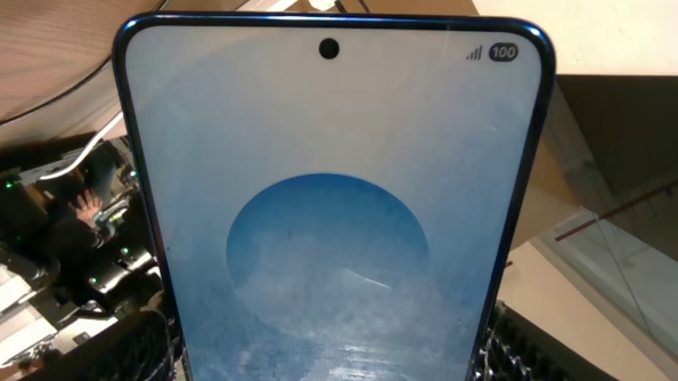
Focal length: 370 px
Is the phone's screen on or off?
The phone's screen is lit up and on.
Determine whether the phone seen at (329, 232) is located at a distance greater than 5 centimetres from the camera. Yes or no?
yes
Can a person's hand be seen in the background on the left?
Yes, a hand is visible in the dark area on the left.
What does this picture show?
A phone with a pale blue display showing a darker blue round shape is seen up close between dark textured gripper fingers, with wood-look and light surfaces and a cluttered dark area behind it.
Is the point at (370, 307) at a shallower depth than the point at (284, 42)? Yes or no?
no
